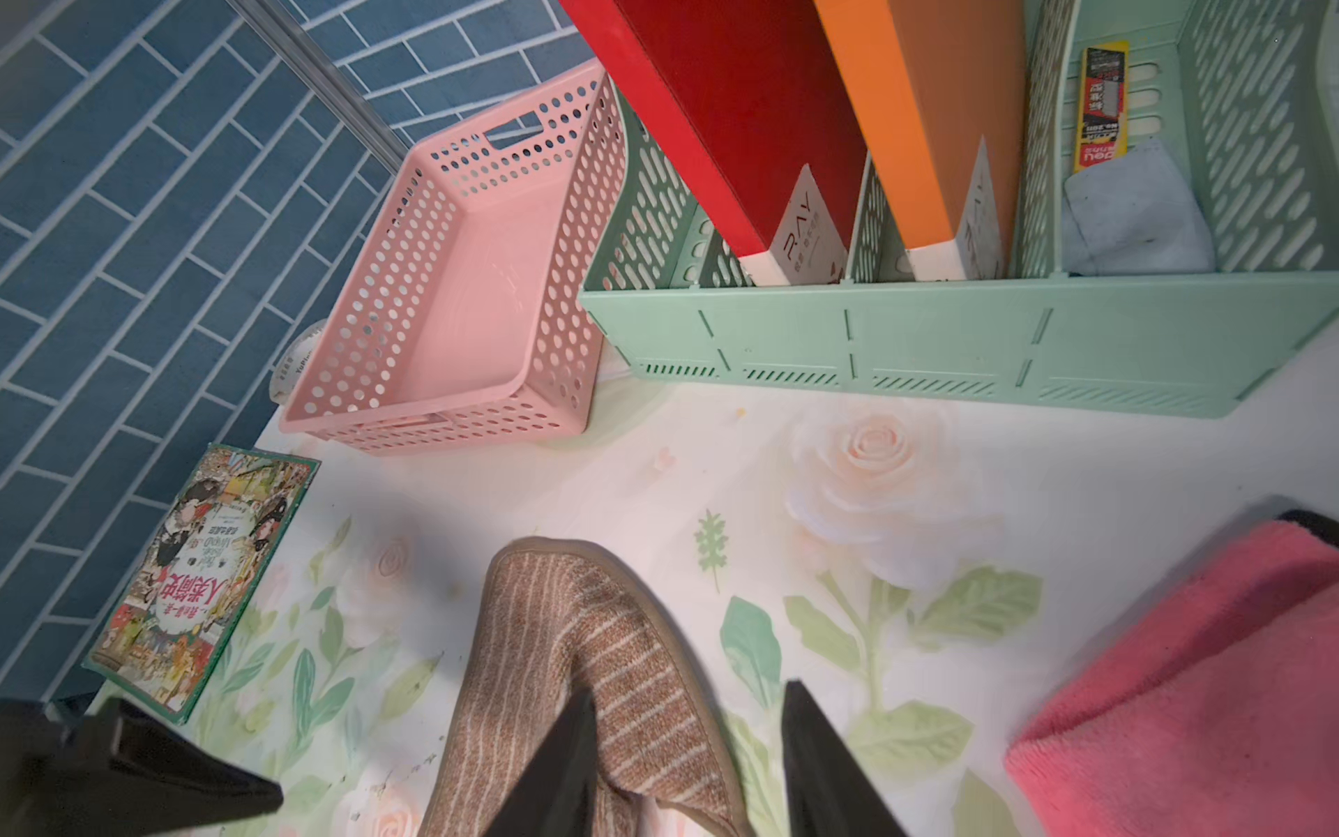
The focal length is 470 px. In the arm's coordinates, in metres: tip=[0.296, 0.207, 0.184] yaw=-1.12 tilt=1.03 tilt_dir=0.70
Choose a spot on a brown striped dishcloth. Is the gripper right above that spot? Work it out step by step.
Brown striped dishcloth: at (574, 626)
Going straight down, the gripper lands at: (809, 714)
Error right in the picture ~ -0.141 m
Error up in the picture ~ 0.045 m
Picture right, in the arm's axes = (cos(yaw), sin(yaw)) = (cos(-1.12), sin(-1.12)) = (0.436, -0.900)
Picture up, in the arm's axes = (-sin(yaw), cos(yaw)) = (0.900, 0.436)
Move = error right * picture right + error up * picture up = -0.141 * (0.436, -0.900) + 0.045 * (0.900, 0.436) = (-0.021, 0.147) m
New position = tip + move = (0.296, 0.207) + (-0.021, 0.147) = (0.275, 0.354) m
Distance to move = sqrt((-0.021)**2 + 0.147**2) = 0.148 m
Lined up (within 0.02 m)? 0.148 >= 0.02, so no
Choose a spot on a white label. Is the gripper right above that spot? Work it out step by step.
White label: at (806, 251)
Going straight down, the gripper lands at: (809, 714)
Error right in the picture ~ 0.038 m
Error up in the picture ~ 0.207 m
Picture right, in the arm's axes = (cos(yaw), sin(yaw)) = (cos(-1.12), sin(-1.12)) = (0.436, -0.900)
Picture up, in the arm's axes = (-sin(yaw), cos(yaw)) = (0.900, 0.436)
Move = error right * picture right + error up * picture up = 0.038 * (0.436, -0.900) + 0.207 * (0.900, 0.436) = (0.203, 0.056) m
New position = tip + move = (0.296, 0.207) + (0.203, 0.056) = (0.499, 0.263) m
Distance to move = sqrt(0.203**2 + 0.056**2) = 0.211 m
Lined up (within 0.02 m)? 0.211 >= 0.02, so no
